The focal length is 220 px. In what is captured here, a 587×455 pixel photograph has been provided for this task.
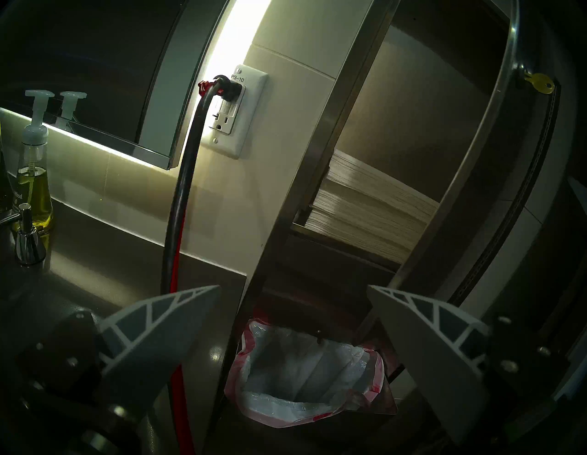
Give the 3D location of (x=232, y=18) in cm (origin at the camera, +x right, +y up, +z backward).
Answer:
(-7.9, 27.5, -24.8)

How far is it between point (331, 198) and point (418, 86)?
20.7 cm

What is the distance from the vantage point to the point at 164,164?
252 millimetres

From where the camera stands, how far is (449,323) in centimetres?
6.5

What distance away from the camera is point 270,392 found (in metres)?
0.55

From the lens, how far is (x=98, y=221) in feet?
1.10

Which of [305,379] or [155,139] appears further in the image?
[305,379]

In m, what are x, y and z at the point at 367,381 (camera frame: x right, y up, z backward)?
(0.189, -0.387, -0.509)

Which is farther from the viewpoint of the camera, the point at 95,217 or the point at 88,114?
the point at 95,217

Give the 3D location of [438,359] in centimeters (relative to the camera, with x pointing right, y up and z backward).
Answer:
(4.5, -4.1, -6.0)

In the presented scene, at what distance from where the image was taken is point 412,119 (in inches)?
11.92

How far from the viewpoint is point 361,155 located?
0.33 metres

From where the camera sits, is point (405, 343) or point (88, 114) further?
point (88, 114)

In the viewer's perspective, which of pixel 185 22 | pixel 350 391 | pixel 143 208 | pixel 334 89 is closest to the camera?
pixel 185 22

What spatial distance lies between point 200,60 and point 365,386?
703 millimetres

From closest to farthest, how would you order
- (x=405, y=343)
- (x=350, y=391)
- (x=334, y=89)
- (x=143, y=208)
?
(x=405, y=343), (x=334, y=89), (x=143, y=208), (x=350, y=391)

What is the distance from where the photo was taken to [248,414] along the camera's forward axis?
32.2cm

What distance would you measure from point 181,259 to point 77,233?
171mm

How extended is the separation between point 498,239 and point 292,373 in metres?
0.57

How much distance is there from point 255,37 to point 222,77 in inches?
3.56

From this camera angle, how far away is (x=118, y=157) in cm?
30.5

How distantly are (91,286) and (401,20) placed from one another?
538 millimetres

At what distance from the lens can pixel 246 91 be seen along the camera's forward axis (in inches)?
10.96
